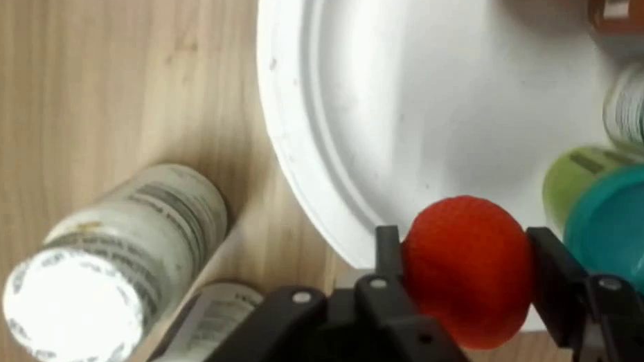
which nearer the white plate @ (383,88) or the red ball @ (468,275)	the red ball
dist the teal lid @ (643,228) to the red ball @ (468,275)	76 millimeters
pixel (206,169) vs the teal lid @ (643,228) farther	pixel (206,169)
